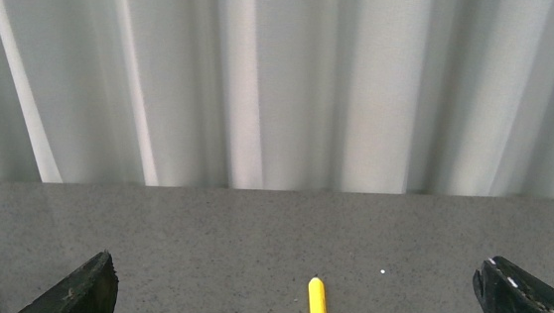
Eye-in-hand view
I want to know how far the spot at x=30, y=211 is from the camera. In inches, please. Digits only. 18.7
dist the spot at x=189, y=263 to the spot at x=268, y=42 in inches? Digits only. 13.5
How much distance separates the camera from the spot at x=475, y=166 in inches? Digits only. 22.0
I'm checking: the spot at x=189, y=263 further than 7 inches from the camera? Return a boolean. True
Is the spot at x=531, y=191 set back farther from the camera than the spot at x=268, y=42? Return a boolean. True
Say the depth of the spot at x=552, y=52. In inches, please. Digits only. 19.8
